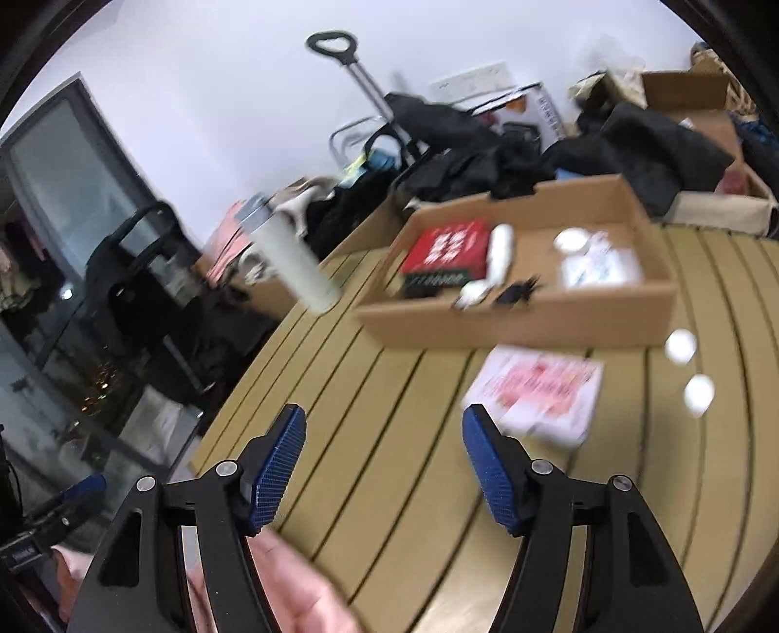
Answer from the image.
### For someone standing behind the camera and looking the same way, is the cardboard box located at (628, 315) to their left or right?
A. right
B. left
A

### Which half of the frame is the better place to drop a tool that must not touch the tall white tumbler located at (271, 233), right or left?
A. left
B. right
B

